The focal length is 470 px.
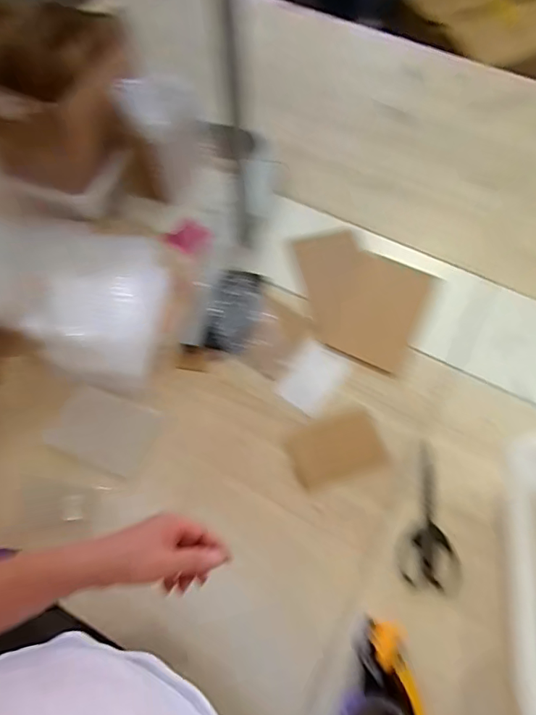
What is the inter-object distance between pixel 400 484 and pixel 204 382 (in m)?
0.35

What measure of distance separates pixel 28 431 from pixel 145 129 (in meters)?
0.57

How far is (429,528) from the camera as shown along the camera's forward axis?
692 millimetres

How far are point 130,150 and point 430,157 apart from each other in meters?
0.62

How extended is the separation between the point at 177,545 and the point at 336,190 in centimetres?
78.0

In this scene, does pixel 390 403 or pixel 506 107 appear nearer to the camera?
pixel 390 403

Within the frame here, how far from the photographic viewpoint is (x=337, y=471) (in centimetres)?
73.3

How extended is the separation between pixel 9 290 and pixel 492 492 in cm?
83.9

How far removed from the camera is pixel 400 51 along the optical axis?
1099 mm

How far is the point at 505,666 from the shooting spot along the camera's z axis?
0.59 metres

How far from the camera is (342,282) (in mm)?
864

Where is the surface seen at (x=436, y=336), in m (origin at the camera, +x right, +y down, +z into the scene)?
(0.295, -0.036, 0.825)

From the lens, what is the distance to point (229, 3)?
4.003ft

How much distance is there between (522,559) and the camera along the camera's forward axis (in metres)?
0.66

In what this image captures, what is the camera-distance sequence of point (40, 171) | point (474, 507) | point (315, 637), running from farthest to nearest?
point (40, 171)
point (474, 507)
point (315, 637)

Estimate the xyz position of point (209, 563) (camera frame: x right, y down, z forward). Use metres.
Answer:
(-0.065, 0.228, 0.522)

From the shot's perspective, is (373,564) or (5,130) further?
(5,130)

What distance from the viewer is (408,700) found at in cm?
55.9

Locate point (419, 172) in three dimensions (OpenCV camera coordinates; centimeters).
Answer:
(32.4, -39.6, 101.2)

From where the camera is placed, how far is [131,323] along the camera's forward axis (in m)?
0.77

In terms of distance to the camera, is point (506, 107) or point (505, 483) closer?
point (505, 483)

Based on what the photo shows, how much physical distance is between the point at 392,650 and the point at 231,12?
1.44 metres

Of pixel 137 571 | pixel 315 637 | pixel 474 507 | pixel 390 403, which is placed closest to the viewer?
pixel 137 571
